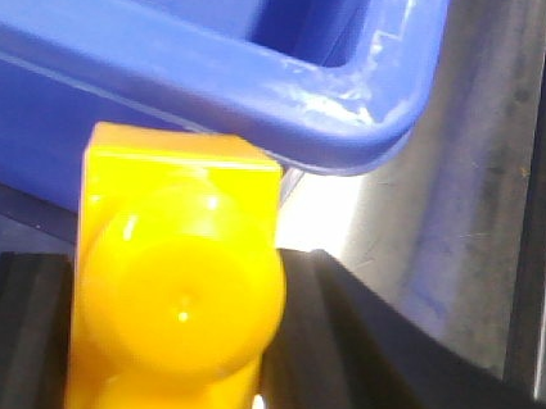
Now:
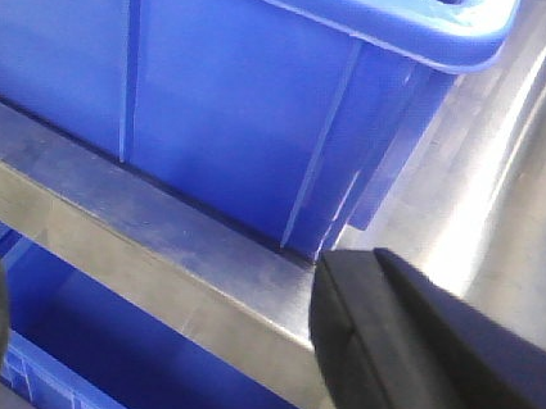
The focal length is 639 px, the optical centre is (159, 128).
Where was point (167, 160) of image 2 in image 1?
[13, 185]
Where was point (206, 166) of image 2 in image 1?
[59, 193]
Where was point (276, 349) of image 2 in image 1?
hidden
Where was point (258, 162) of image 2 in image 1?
hidden
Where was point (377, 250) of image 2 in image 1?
on the gripper
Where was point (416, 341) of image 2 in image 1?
on the gripper
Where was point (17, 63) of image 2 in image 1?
out of view
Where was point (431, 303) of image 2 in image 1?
on the gripper
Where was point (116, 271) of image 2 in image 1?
out of view
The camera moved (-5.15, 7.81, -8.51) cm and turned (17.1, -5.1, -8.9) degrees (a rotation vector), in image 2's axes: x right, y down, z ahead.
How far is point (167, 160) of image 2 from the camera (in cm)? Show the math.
In image 1: (13, 185)
Lens distortion: small
Without the rotation = (13, 185) rotated by (-17.1, 5.1, 8.9) degrees = (41, 364)
Disparity in y = 364 - 160 = 204 px
Pixels from centre = 364 - 128 = 236 px
Depth = (focal length * move down - pixels from centre * move ahead) / disparity = (639 * 7.81 - 236 * (-8.51)) / 204 = (4990.59 - (-2008.36)) / 204 = 6998.95 / 204 = 34.3 cm
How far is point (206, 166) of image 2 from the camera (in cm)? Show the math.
In image 1: (59, 193)
Lens distortion: small
Without the rotation = (59, 193) rotated by (-17.1, 5.1, 8.9) degrees = (87, 382)
Disparity in y = 382 - 166 = 216 px
Pixels from centre = 382 - 128 = 254 px
Depth = (focal length * move down - pixels from centre * move ahead) / disparity = (639 * 7.81 - 254 * (-8.51)) / 216 = (4990.59 - (-2161.54)) / 216 = 7152.13 / 216 = 33.1 cm
